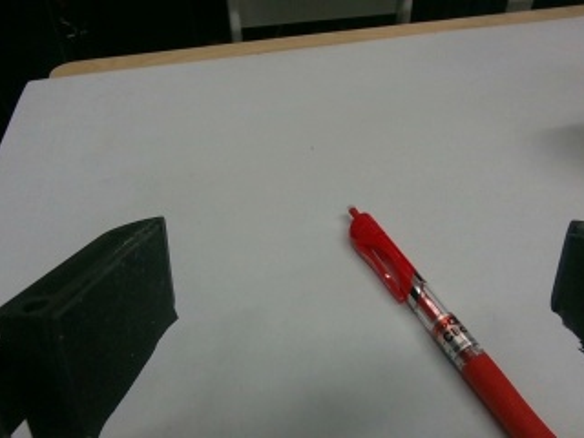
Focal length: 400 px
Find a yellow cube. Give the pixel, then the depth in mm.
yellow cube not visible

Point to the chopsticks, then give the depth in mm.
no chopsticks in view

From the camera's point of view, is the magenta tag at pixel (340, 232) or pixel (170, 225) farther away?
no magenta tag visible

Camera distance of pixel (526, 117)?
285mm

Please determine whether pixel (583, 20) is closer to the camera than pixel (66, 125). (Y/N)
N

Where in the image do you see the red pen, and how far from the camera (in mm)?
(440, 329), 150mm

